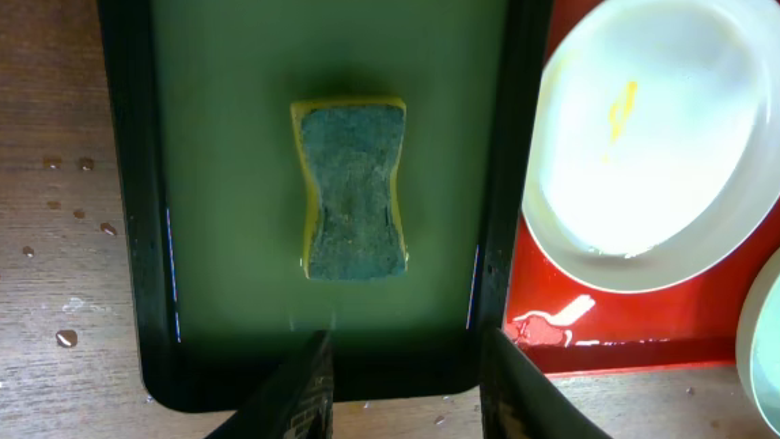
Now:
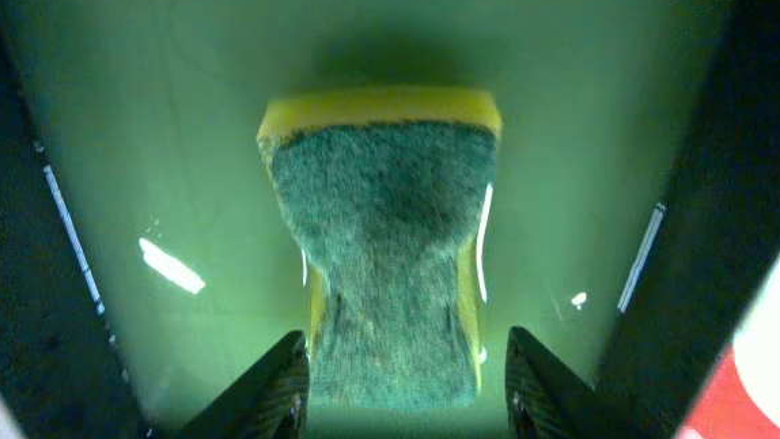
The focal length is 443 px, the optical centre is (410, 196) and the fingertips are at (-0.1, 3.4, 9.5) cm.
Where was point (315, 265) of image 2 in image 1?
[316, 186]
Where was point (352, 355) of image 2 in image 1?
[334, 242]
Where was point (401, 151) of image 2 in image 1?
[362, 117]
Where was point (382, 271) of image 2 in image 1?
[354, 180]
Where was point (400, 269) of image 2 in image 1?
[363, 179]
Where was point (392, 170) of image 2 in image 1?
[358, 126]
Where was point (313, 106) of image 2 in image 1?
[317, 101]
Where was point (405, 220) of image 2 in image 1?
[364, 151]
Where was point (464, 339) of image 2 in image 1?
[395, 231]
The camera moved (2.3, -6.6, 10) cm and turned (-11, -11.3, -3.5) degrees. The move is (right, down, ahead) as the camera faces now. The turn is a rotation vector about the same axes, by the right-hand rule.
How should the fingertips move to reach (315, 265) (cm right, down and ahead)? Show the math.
In image 1: (316, 186)
Lens distortion: small
With the camera's turn undone = (316, 186) rotated by (11, 11.3, 3.5) degrees = (407, 97)
Parallax in y = 97 - 265 = -168 px
Pixels from centre = 97 - 196 = -99 px
Depth = (focal length × move down - pixels from centre × move ahead) / parallax = (443 × (-6.6) - (-99) × 10) / (-168) = (-2923.8 - (-990)) / (-168) = -1933.8 / (-168) = 11.5 cm
Right of the camera = (x - centre x) × depth / focal length = (315 - 410) × 11.5 / 443 = -2.5 cm
Down from the camera = (y - centre y) × depth / focal length = (265 - 196) × 11.5 / 443 = 1.8 cm
Offset = (right, down, depth) - fingertips = (-2.5, 1.8, 11.5) - (-0.1, 3.4, 9.5) = (-2.4, -1.6, 2.0) cm
Between the fingers? no
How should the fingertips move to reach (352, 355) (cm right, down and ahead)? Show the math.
In image 1: (334, 242)
Lens distortion: small
With the camera's turn undone = (334, 242) rotated by (11, 11.3, 3.5) degrees = (422, 154)
Parallax in y = 154 - 355 = -201 px
Pixels from centre = 154 - 196 = -42 px
Depth = (focal length × move down - pixels from centre × move ahead) / parallax = (443 × (-6.6) - (-42) × 10) / (-201) = (-2923.8 - (-420)) / (-201) = -2503.8 / (-201) = 12.5 cm
Right of the camera = (x - centre x) × depth / focal length = (352 - 410) × 12.5 / 443 = -1.6 cm
Down from the camera = (y - centre y) × depth / focal length = (355 - 196) × 12.5 / 443 = 4.5 cm
Offset = (right, down, depth) - fingertips = (-1.6, 4.5, 12.5) - (-0.1, 3.4, 9.5) = (-1.5, 1.1, 3.0) cm
Between the fingers? no
